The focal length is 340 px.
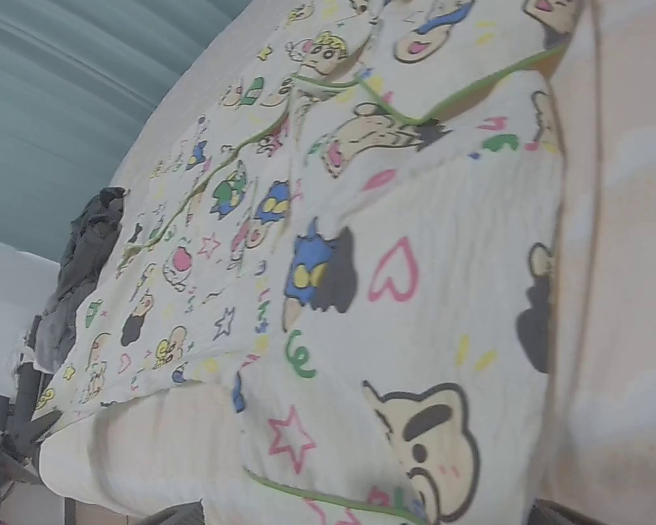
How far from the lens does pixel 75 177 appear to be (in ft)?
5.970

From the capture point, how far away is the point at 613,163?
0.094 meters

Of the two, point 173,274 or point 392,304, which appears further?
point 173,274

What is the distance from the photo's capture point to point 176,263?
0.310 m

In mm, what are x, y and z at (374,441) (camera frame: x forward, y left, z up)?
(111, -17, -65)

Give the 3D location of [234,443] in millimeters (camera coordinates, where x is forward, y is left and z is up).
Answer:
(166, 54, -98)

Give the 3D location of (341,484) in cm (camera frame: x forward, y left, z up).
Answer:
(11.2, -0.5, -8.6)

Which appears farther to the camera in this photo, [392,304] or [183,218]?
[183,218]

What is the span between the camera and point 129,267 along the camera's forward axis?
0.422m

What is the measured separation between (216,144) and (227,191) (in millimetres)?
128

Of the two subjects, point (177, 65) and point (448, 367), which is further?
point (177, 65)

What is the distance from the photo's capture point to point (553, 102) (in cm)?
11.5

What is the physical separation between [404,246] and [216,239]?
0.200m

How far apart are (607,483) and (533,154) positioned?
0.107m

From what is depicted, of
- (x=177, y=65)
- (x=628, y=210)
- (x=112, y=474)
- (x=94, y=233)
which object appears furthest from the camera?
(x=177, y=65)

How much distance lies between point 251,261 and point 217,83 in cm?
54.8

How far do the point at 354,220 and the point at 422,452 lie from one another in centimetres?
8.8

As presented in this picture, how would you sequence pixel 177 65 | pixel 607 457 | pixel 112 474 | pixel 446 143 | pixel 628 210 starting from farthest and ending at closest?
pixel 177 65 > pixel 112 474 > pixel 446 143 > pixel 628 210 > pixel 607 457

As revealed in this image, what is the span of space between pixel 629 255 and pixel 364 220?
0.302 ft

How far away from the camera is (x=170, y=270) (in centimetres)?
31.9

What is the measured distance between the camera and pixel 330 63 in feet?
0.818

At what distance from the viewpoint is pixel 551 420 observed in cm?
7.7

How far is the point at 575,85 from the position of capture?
0.368 ft
